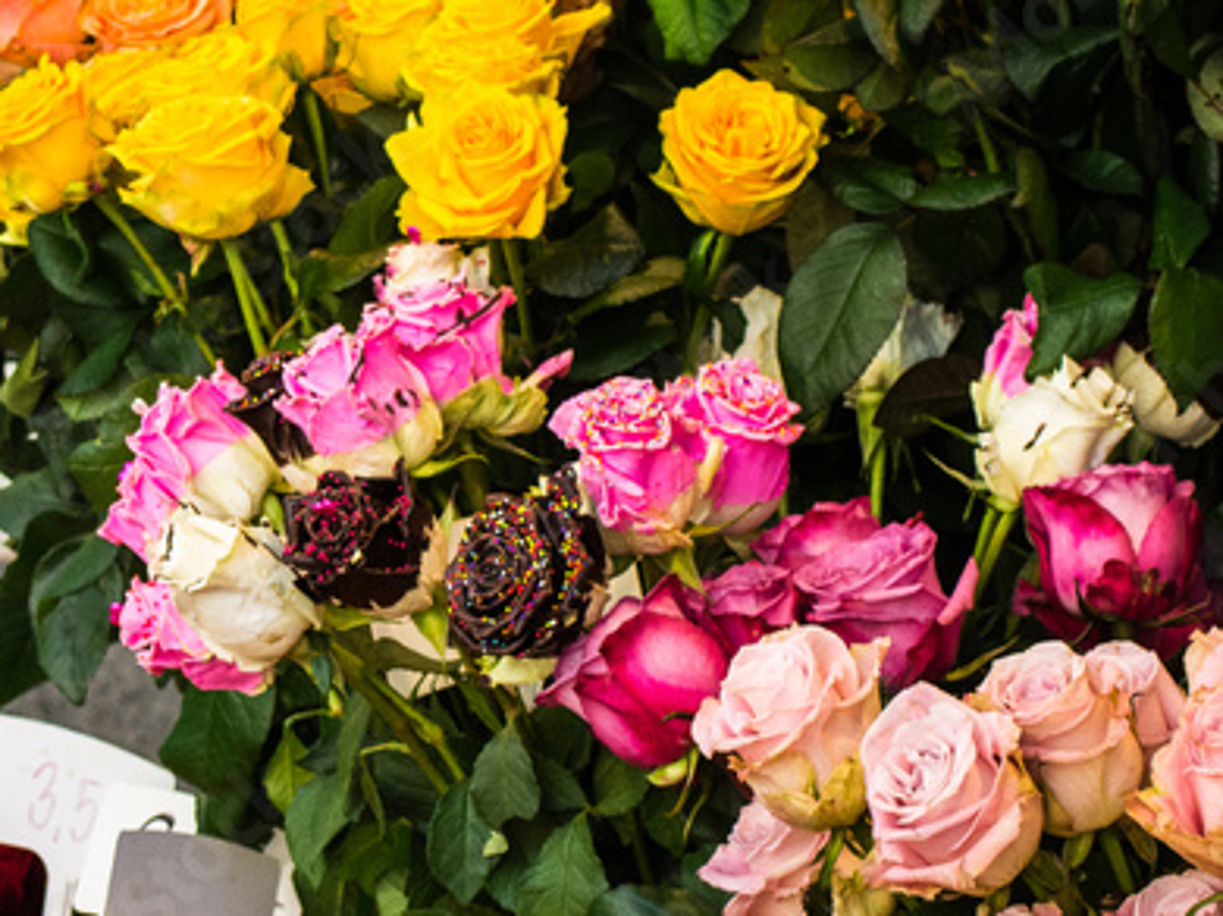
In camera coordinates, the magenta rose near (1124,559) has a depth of 86.7 centimetres.
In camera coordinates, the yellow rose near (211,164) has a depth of 100.7 centimetres.
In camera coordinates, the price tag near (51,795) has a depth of 132.3 centimetres.
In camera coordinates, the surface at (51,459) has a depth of 122.0 centimetres.
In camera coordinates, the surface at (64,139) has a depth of 108.9 centimetres.
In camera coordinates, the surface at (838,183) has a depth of 99.8 centimetres.
